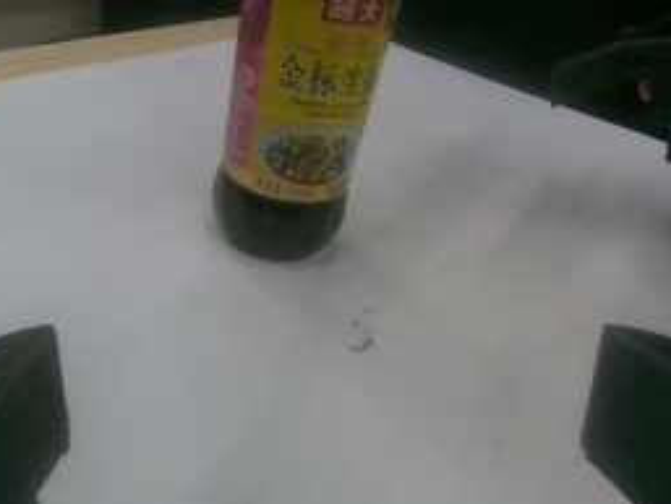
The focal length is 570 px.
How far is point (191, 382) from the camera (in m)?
0.21
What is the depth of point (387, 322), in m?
0.25
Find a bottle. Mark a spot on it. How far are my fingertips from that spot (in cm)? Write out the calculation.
Where the fingertips would meet: at (320, 346), depth ≈ 11.2 cm
Bottle: at (312, 43), depth ≈ 20.5 cm
Ahead = object depth − fingertip depth = 20.5 − 11.2 = 9.3 cm
Right of the fingertips ≈ 0.6 cm
Down from the fingertips ≈ -10.5 cm
Distance = √(ahead² + right² + down²) = √(9.3² + 0.6² + (-10.5)²) = 14.0 cm
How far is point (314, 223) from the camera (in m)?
0.26
